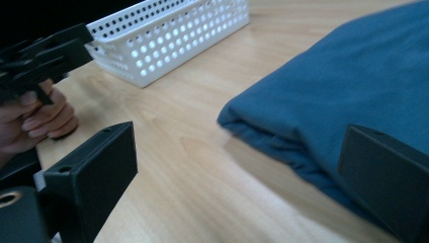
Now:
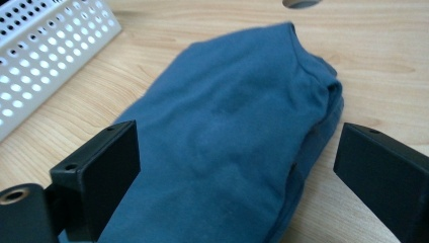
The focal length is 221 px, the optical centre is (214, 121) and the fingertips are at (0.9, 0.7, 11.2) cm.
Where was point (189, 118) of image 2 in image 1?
[381, 54]
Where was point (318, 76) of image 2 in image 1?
out of view
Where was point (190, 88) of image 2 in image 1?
[375, 36]
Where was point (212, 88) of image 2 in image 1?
[402, 35]
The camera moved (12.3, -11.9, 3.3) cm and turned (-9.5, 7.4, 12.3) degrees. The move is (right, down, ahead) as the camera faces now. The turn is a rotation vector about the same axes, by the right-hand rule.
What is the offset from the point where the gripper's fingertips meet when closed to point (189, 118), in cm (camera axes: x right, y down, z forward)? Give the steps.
Match in image 1: (381, 54)
Lens distortion: small
Without the rotation = (381, 54) rotated by (9.5, -7.4, -12.3) degrees = (329, -13)
Shift in x = 329 − 189 = 140 px
Pixels from centre = 329 − 214 = 115 px
Depth = (focal length × move right − pixels from centre × move ahead) / shift = (221 × 12.3 − 115 × 3.3) / 140 = (2718.3 − 379.5) / 140 = 2338.8 / 140 = 16.7 cm
Right of the camera = (x − centre x) × depth / focal length = (189 − 214) × 16.7 / 221 = -1.9 cm
Down from the camera = (y − centre y) × depth / focal length = (118 − 121) × 16.7 / 221 = -0.2 cm
From the fingertips = (right, down, depth) − fingertips = (-1.9, -0.2, 16.7) − (0.9, 0.7, 11.2) = (-2.8, -0.9, 5.5) cm
Is that point where the fingertips would close? no
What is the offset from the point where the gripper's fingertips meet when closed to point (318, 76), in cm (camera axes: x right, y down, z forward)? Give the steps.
Match in image 1: out of view, so can't triangulate
Depth by eye ≈ 11.9 cm
Right of the camera = (x − centre x) × depth / focal length = (318 − 214) × 11.9 / 221 = 5.6 cm
Down from the camera = (y − centre y) × depth / focal length = (76 − 121) × 11.9 / 221 = -2.4 cm
From the fingertips = (right, down, depth) − fingertips = (5.6, -2.4, 11.9) − (0.9, 0.7, 11.2) = (4.7, -3.1, 0.7) cm
Is that point where the fingertips would close? no
